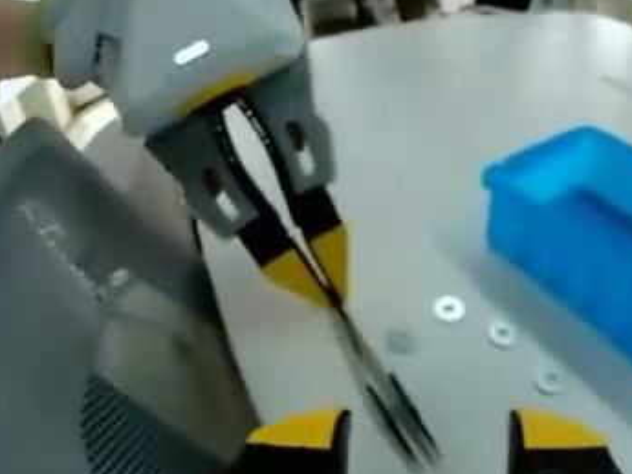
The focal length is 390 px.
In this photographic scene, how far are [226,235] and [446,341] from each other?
0.413 feet

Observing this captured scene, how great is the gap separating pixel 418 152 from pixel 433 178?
0.142 feet

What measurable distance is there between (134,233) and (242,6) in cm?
17.9

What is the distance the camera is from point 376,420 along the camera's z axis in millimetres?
168

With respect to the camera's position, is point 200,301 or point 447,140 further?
point 447,140

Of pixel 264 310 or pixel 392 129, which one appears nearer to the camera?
pixel 264 310

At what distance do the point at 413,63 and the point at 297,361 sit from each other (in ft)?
1.59

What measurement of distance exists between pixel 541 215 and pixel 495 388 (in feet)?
0.31

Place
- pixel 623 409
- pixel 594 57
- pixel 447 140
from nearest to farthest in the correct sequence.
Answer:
pixel 623 409, pixel 447 140, pixel 594 57

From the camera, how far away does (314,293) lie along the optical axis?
216 mm

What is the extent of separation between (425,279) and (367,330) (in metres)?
0.05

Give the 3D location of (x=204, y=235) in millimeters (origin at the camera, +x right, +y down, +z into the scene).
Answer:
(-89, -1, 300)

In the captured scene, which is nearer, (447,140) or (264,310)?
(264,310)

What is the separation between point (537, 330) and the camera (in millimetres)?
180

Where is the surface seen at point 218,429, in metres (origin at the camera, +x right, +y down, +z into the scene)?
(-0.059, 0.103, 0.191)

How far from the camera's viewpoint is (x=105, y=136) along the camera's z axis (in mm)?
915

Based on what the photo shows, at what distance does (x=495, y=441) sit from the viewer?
145mm

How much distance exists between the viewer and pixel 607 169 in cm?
22.2

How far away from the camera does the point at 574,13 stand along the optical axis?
0.84 meters

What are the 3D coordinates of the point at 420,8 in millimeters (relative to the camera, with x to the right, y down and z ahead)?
(625, -1577, 2264)

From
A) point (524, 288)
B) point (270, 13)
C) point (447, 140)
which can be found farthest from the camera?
point (447, 140)

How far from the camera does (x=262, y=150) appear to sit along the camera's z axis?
38.5 cm

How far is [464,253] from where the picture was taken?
23.3cm
